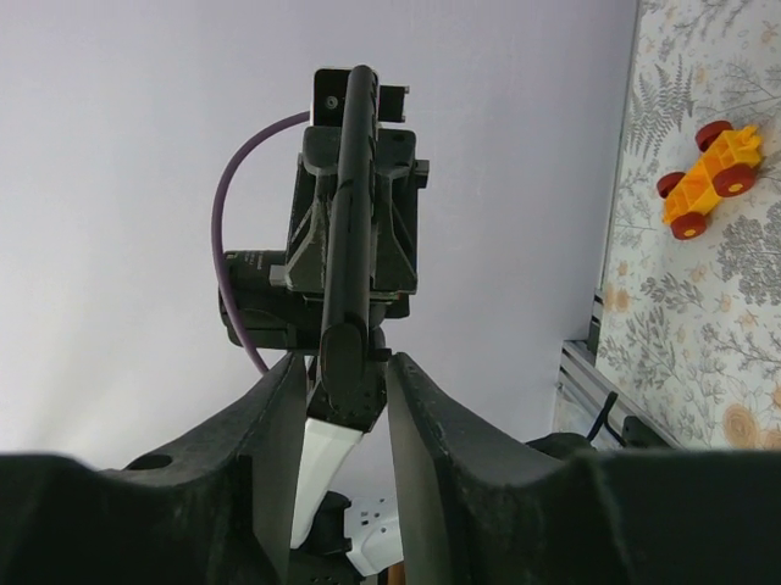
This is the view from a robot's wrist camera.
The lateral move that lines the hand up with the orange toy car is 29.8 centimeters to the right.
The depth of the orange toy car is 42.0 centimeters.
